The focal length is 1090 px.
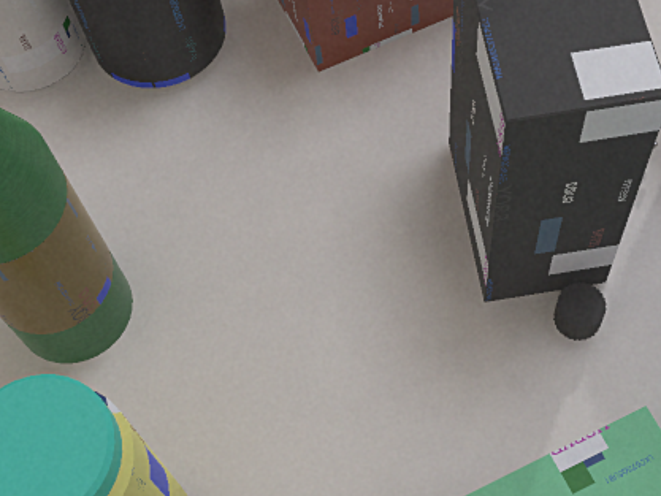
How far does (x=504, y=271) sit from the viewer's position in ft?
1.707

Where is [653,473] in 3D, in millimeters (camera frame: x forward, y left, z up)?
(475, -142, -99)

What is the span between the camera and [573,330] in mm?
528

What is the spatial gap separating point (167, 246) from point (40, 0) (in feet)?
0.475

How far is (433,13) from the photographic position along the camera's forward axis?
62.1 cm

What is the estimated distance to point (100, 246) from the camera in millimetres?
512

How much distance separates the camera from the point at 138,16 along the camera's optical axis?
562 millimetres

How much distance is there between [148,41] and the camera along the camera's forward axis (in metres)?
0.581

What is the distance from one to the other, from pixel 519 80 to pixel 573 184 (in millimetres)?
64

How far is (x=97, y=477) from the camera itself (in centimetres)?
37.9

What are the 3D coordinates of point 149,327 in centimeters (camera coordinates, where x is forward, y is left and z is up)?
(56.0, 9.2, -4.0)

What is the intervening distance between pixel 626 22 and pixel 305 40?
242mm

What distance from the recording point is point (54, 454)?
384 mm
